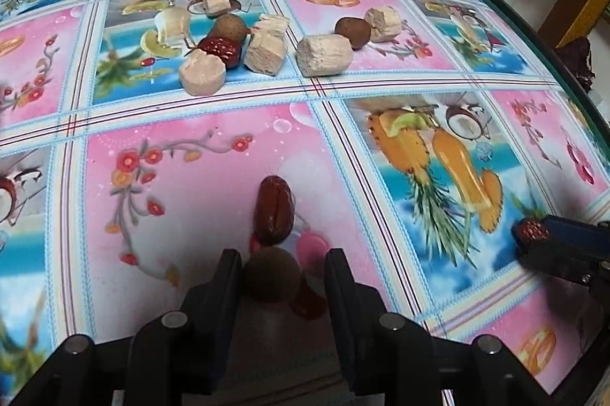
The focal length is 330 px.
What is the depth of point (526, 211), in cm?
16.5
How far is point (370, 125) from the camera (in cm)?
17.9
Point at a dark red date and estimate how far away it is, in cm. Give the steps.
Pixel: (273, 207)
Opposite edges: (255, 208), (294, 214)
Apparent size = sqrt((294 - 255)**2 + (214 - 208)**2) = 39 px
Physical size ~ 1.6 cm
Depth = focal length * physical size / apparent size = 330 * 1.6 / 39 = 13.5 cm
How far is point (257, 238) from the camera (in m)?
0.135
